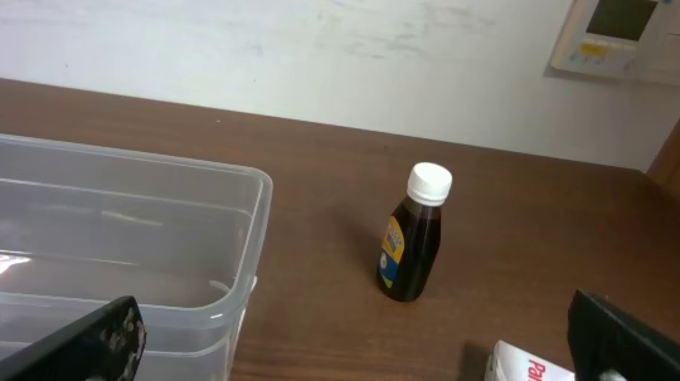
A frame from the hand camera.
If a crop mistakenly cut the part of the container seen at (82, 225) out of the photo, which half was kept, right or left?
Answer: Right
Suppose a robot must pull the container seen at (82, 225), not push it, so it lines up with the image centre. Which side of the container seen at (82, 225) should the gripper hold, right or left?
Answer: Right
